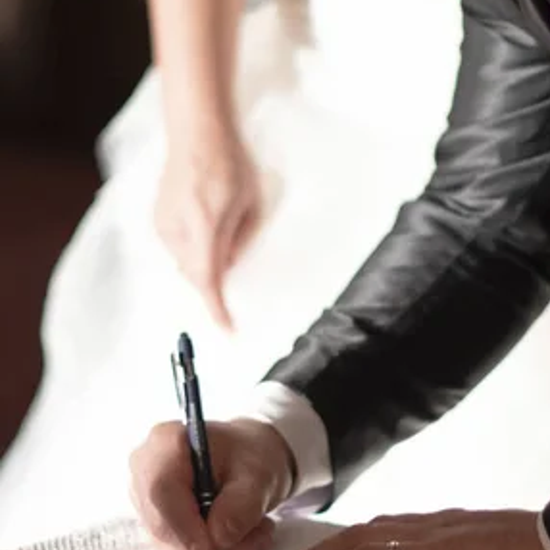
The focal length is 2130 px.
the black ballpoint pen at <195, 431>–the white shirt cuff at <299, 443> distance ... 0.10 m.
viewer distance to the black ballpoint pen at <195, 431> ... 1.20 m.
the white shirt cuff at <299, 443> depth estimate ... 1.28 m.
